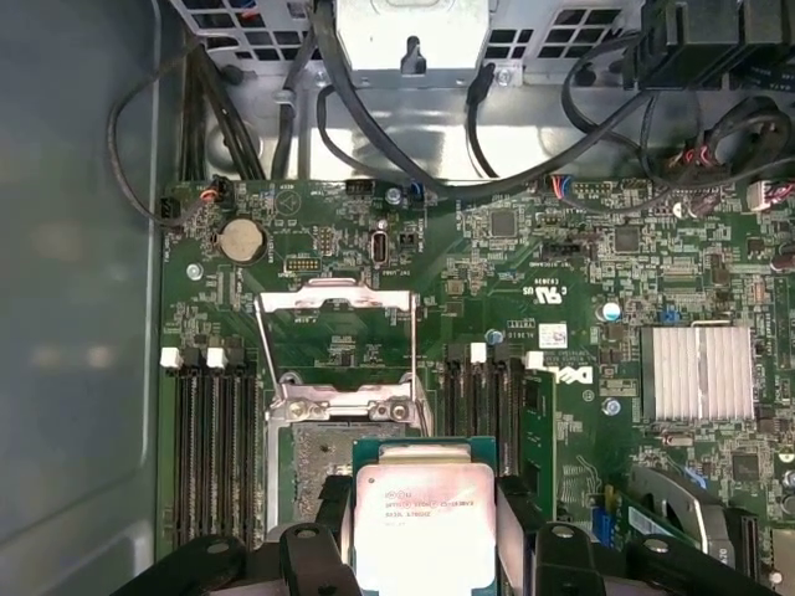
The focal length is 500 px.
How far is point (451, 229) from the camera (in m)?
0.233
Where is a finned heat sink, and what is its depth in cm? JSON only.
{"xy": [692, 371], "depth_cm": 21.8}
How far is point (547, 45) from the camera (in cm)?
23.1
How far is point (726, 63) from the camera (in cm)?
17.1
